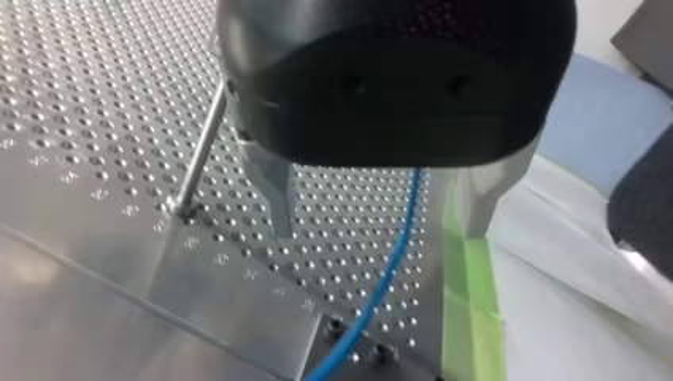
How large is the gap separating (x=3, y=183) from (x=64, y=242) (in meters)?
0.051

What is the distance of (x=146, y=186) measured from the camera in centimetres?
31.0

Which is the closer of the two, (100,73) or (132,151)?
(132,151)

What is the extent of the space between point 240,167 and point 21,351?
208mm

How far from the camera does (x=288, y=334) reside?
271 millimetres

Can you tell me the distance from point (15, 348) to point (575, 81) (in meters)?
1.173

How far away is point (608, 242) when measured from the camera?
0.742 m

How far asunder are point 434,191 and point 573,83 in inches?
30.19

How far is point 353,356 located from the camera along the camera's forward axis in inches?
10.84

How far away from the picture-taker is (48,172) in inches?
11.05

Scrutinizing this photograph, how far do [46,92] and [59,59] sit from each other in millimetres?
53

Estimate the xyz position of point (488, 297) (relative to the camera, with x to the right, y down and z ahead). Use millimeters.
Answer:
(121, 76, 399)

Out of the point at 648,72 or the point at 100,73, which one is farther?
the point at 648,72

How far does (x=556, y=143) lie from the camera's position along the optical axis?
96.6 cm

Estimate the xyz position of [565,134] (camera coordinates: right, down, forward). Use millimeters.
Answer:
(458, -146, 991)

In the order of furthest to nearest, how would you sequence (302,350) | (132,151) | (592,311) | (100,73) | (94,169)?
1. (592,311)
2. (100,73)
3. (132,151)
4. (94,169)
5. (302,350)

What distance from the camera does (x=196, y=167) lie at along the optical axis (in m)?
0.291

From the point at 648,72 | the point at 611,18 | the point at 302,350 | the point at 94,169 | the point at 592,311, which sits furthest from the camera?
the point at 611,18

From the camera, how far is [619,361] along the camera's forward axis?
0.422 meters

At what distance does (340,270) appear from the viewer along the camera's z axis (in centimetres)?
33.6

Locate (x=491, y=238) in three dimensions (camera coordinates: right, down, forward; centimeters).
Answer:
(15.2, 3.4, 49.2)

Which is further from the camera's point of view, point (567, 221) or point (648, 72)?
point (648, 72)

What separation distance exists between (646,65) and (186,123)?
1.239 metres
